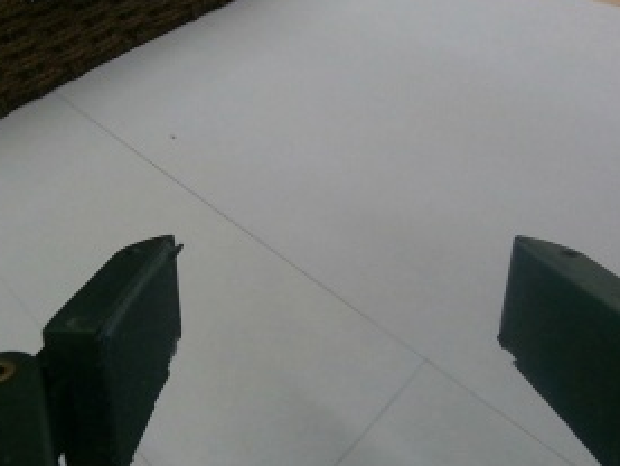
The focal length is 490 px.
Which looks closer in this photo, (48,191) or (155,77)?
(48,191)

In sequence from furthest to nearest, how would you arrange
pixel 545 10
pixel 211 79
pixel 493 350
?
pixel 545 10 > pixel 211 79 > pixel 493 350

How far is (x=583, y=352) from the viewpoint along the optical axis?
79 mm

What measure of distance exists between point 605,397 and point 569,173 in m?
0.19

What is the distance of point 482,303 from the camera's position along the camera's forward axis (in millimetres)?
194

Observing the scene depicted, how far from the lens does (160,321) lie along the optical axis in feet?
0.28

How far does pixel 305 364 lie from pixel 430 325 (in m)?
0.05

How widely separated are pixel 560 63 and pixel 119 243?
272 mm

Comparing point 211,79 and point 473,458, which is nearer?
point 473,458

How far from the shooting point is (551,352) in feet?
0.28

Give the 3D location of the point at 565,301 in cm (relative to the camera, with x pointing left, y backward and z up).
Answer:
(-4.3, -8.3, -1.2)

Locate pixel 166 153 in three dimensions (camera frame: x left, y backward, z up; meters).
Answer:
(0.079, -0.266, 0.044)

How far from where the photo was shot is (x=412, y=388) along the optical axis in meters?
0.17

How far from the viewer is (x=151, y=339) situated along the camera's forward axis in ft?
0.27

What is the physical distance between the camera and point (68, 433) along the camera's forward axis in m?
0.07

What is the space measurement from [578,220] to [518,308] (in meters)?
0.15

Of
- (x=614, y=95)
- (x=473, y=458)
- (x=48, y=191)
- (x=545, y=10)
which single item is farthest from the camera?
(x=545, y=10)

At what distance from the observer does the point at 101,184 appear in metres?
0.25

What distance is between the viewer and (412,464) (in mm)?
157

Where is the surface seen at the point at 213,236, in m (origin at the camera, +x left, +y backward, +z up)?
(0.045, -0.226, -0.002)

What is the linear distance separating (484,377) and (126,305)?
0.14 m

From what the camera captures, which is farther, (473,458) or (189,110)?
(189,110)

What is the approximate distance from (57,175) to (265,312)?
0.15 meters
